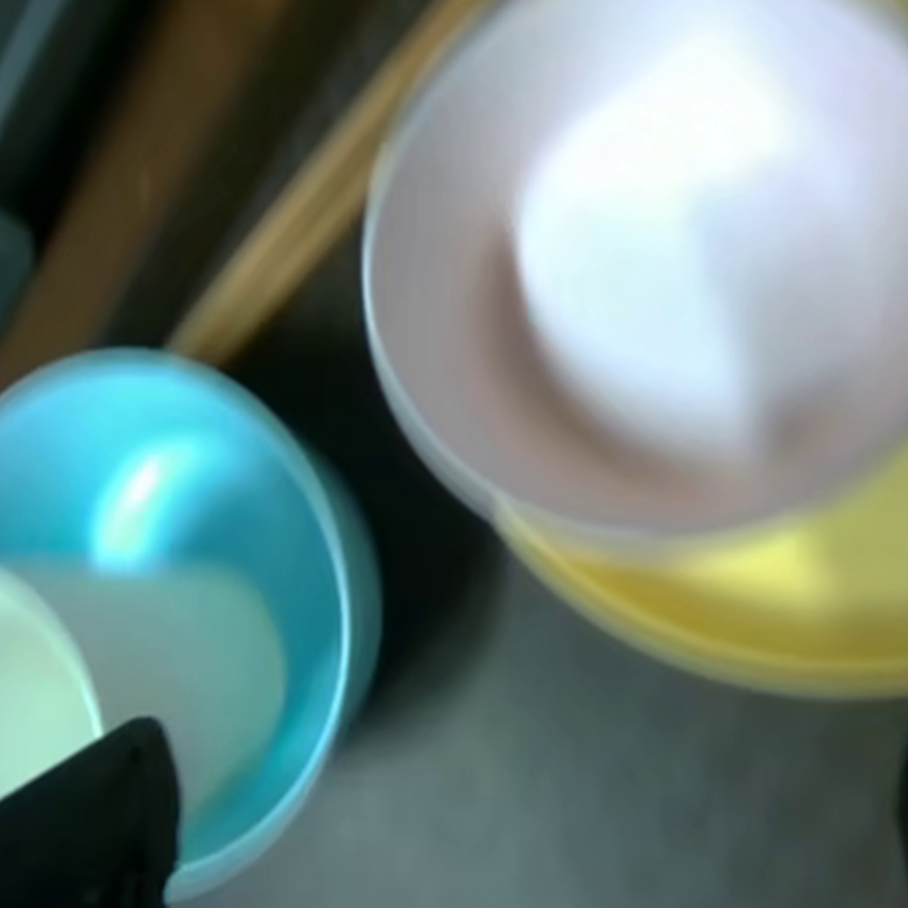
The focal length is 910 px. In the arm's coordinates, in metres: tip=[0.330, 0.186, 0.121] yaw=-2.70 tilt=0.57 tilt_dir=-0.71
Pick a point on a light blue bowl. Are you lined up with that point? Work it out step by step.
Light blue bowl: pixel (121, 414)
Spot straight below the gripper: (656, 652)
Error right in the image ≈ -0.131 m
Error up in the image ≈ 0.057 m
Image right, in the arm's axes = (cos(yaw), sin(yaw)) = (cos(-2.70), sin(-2.70)) = (-0.904, -0.427)
Image up, in the arm's axes = (-sin(yaw), cos(yaw)) = (0.427, -0.904)
Move = error right × image right + error up × image up = -0.131 × (-0.904, -0.427) + 0.057 × (0.427, -0.904) = (0.143, 0.004) m
Goal = tip + move = (0.330, 0.186) + (0.143, 0.004) = (0.473, 0.190) m
Length of the move = √(0.143² + 0.004²) = 0.143 m
Lined up (within 0.02 m)? 0.143 ≥ 0.02, so no
